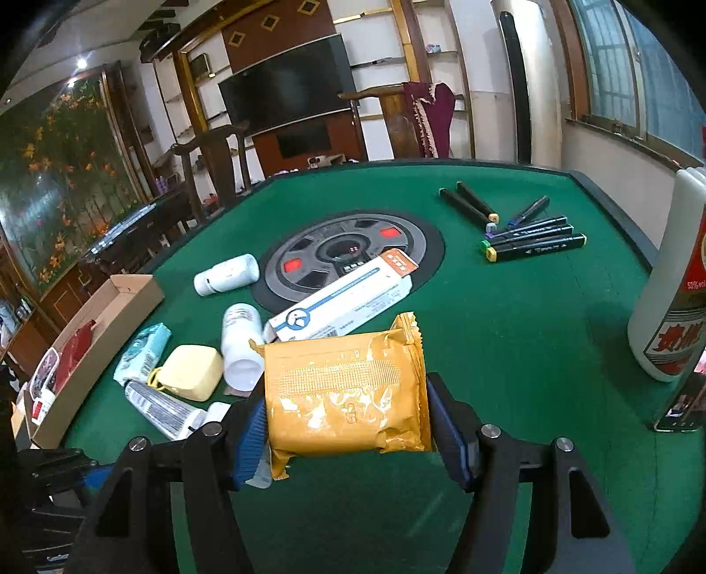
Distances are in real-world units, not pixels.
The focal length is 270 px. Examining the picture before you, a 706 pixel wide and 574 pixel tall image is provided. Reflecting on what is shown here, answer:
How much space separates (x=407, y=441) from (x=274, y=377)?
5.7 cm

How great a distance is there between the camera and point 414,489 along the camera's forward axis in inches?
4.65

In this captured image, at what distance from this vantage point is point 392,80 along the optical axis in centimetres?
156.2

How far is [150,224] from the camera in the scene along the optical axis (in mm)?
1379

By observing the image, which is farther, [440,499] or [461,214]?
[461,214]

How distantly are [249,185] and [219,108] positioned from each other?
195.3cm

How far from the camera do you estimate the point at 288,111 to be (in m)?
1.874

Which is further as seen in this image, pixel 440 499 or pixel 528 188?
pixel 528 188

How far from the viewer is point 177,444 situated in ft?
0.216

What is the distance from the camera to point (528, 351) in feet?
0.534

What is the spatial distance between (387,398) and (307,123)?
2525 mm

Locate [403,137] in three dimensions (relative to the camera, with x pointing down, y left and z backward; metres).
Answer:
(-0.736, -0.238, -1.015)

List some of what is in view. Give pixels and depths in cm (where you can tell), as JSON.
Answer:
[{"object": "tall white bottle", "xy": [671, 309]}, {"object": "yellow foil packet", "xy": [348, 384], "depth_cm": 10.0}]

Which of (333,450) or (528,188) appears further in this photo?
(528,188)

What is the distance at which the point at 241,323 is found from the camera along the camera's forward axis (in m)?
0.195

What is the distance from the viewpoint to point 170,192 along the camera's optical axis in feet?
8.545

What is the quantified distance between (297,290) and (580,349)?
0.872 feet

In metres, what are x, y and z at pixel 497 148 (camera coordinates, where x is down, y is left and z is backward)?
(-1.278, -1.214, -1.691)
